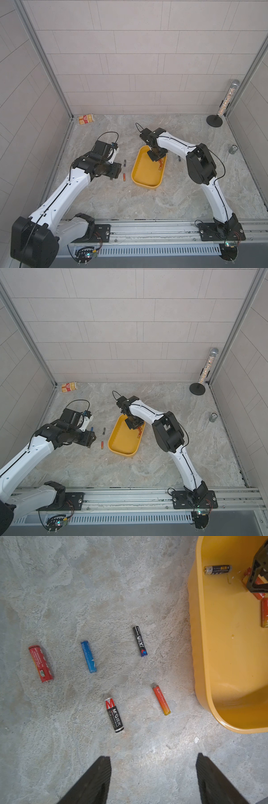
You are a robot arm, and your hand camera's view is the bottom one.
### Please say whether the black battery seen at (217, 569) lies to the right of the robot's hand.
[A] Yes
[B] No
[A] Yes

### Is the gripper going to be short of the shallow yellow plastic storage box seen at (248, 674) even after moving 0.4 meters in the direction it points?
[A] No
[B] Yes
[A] No

### So is the shallow yellow plastic storage box seen at (248, 674) left of the fingers, or right of them?
[A] left
[B] right
[B] right

### In the approach direction, what's the distance between the fingertips and the black battery seen at (217, 569)?
[A] 0.21 meters
[B] 0.30 meters
[C] 0.42 meters
[A] 0.21 meters

